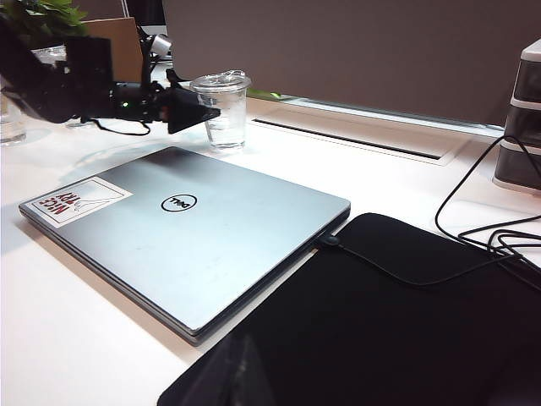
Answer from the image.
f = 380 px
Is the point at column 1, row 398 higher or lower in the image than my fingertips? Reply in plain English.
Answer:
In the image, the point at column 1, row 398 appears lower than the fingertips.
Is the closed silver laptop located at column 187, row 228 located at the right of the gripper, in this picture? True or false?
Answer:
False.
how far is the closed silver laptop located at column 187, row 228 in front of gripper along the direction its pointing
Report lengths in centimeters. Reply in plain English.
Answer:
The approach-axis offset between the TCP and the closed silver laptop located at column 187, row 228 is 25.5 centimeters.
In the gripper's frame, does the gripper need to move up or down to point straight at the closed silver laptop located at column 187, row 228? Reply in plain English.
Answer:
To aim directly at the closed silver laptop located at column 187, row 228, the end effector must shift, in its own frame, down.
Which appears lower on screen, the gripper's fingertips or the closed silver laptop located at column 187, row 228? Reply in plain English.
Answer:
The gripper's fingertips are lower in the picture.
